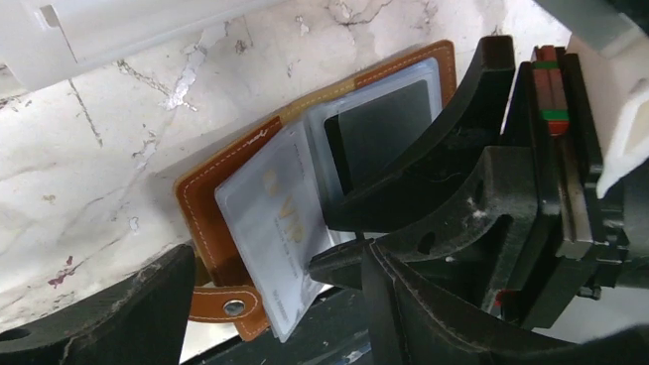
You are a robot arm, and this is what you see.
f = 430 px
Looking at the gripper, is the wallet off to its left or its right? Left
